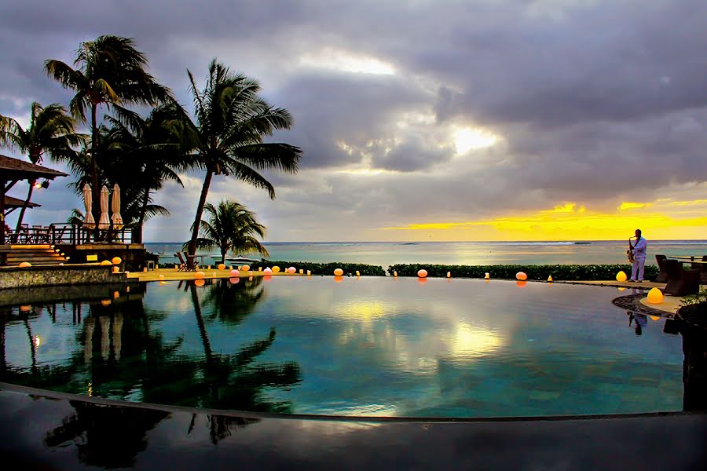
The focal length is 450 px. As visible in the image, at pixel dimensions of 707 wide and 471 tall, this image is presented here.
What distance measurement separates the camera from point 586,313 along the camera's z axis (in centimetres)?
1030

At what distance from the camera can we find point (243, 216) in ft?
83.9

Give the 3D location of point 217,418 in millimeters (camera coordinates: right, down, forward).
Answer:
(-1149, 1548, 3842)

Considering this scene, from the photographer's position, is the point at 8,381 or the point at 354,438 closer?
the point at 354,438

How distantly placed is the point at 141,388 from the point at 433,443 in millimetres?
3610

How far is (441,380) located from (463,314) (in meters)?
4.99

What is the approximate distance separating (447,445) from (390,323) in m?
6.04

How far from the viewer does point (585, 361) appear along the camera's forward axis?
6.43 meters

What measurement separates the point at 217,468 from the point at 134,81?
22290 mm

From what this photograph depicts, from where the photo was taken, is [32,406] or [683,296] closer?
[32,406]

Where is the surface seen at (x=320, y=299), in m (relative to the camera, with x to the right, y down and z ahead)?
(-0.93, 1.84, 12.99)

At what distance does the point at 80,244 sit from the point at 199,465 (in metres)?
18.5

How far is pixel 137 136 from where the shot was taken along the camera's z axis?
79.9ft

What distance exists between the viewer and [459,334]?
8273 millimetres

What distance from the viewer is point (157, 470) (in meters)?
2.97

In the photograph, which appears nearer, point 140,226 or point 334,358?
point 334,358

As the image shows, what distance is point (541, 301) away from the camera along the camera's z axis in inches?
484

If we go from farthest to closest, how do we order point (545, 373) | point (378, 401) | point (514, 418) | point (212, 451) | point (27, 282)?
point (27, 282)
point (545, 373)
point (378, 401)
point (514, 418)
point (212, 451)

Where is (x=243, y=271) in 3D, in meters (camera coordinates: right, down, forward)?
(-5.47, 1.78, 22.62)

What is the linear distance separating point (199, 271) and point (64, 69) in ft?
34.2

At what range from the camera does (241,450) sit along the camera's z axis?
3248 millimetres

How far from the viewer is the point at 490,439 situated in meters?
3.41

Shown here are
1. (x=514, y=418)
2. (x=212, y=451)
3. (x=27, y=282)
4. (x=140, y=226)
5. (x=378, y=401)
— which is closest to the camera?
(x=212, y=451)
